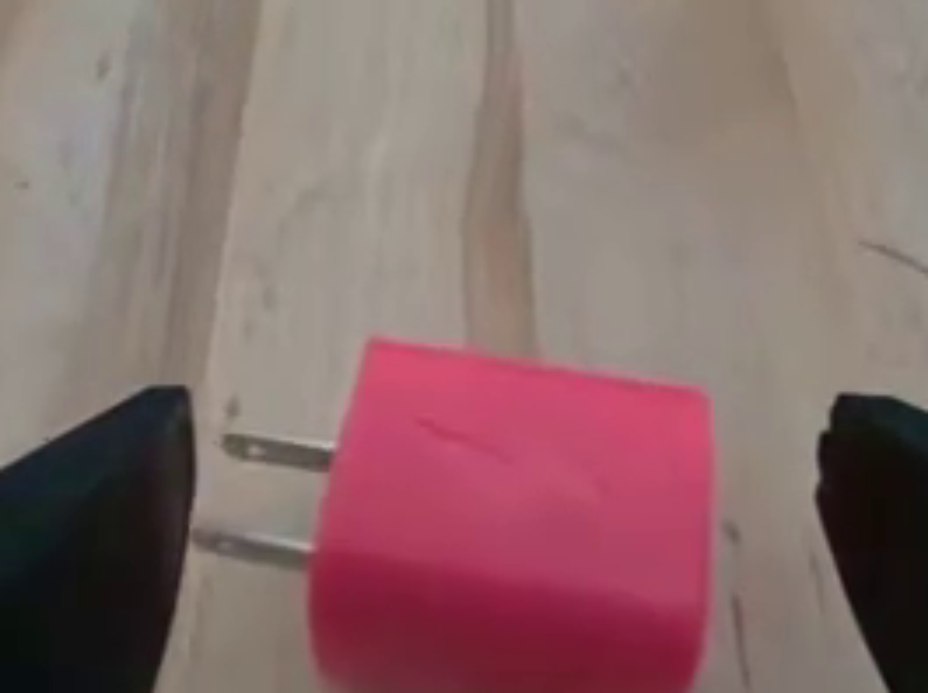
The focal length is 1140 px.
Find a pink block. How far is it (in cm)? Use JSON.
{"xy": [513, 533], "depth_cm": 10.4}
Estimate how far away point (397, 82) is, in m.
0.182
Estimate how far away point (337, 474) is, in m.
0.107
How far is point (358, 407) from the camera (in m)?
0.110
